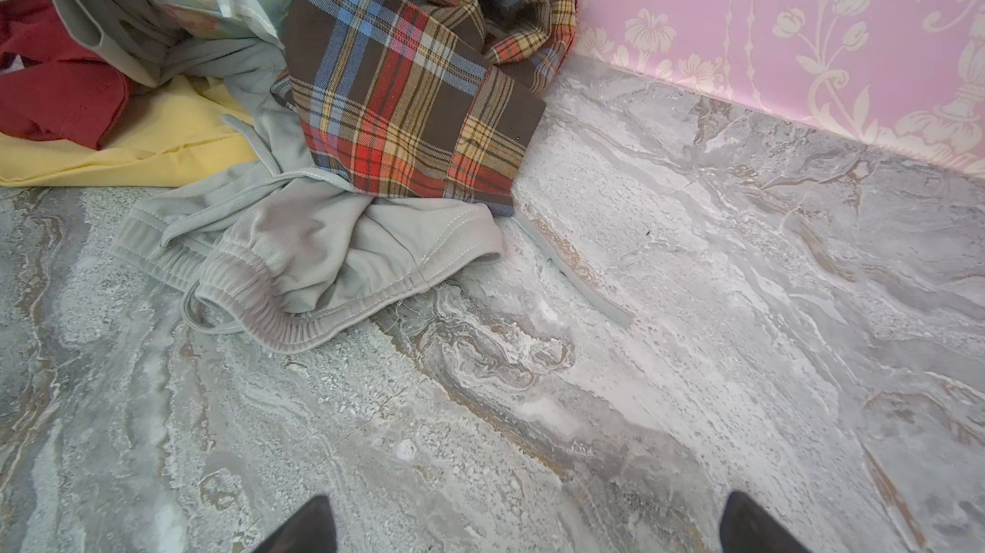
> Up or down in the image: which way must the cloth near (172,143) move to reach the plaid shirt near (428,35)?
up
> Which way along the image's horizontal axis does the plaid shirt near (428,35) need to go to meet the cloth near (172,143)? Reply with left or right.
left
